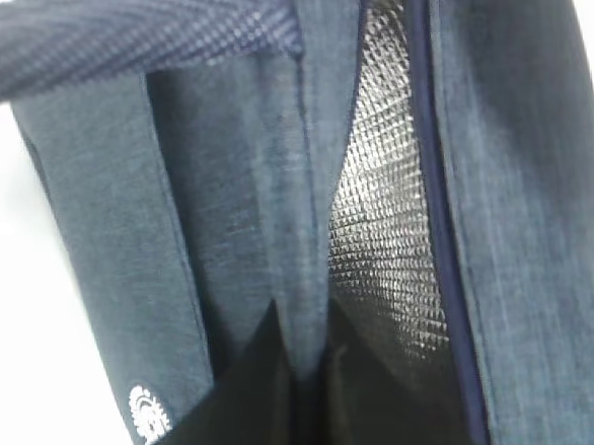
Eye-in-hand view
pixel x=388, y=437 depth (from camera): 6.8 centimeters.
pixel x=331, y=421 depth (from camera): 7.4 centimeters.
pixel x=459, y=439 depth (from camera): 6.9 centimeters.
